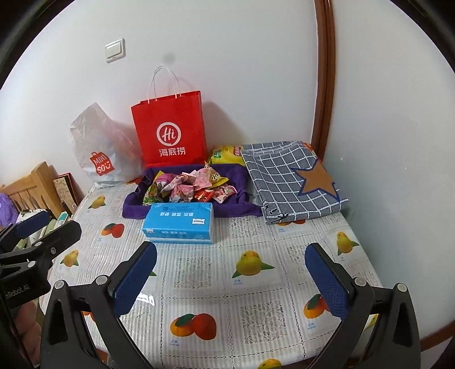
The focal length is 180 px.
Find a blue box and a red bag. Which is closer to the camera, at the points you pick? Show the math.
Blue box: at (171, 222), depth ≈ 35.9 cm
Red bag: at (169, 123), depth ≈ 49.7 cm
Depths: 35.9 < 49.7
Closer to the camera: blue box
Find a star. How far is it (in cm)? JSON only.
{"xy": [316, 178], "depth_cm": 50.6}
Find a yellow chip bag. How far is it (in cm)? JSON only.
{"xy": [225, 154], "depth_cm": 61.9}
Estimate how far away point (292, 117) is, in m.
0.639
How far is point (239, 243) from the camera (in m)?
0.384
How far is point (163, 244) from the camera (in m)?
0.382
